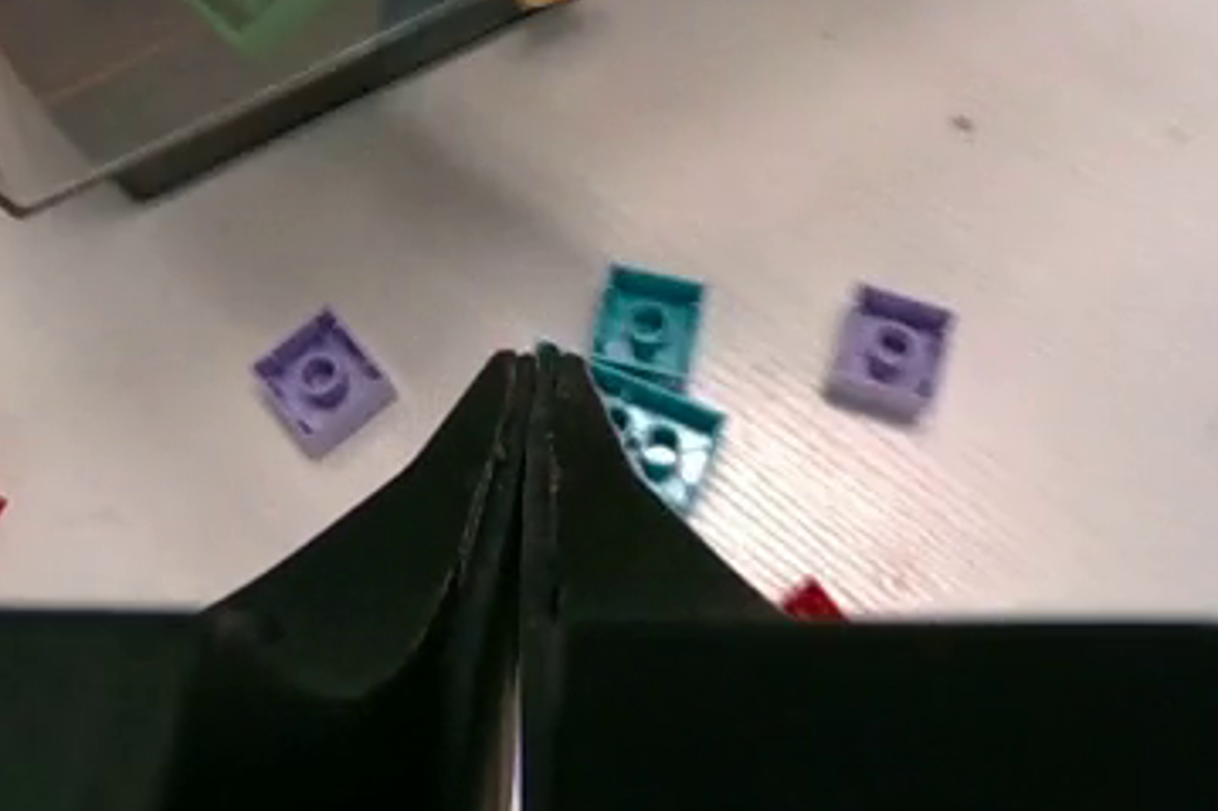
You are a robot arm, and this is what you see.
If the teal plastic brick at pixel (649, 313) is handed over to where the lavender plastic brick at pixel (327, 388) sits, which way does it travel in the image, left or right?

Left

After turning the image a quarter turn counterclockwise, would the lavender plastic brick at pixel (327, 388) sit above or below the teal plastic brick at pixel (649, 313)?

Below

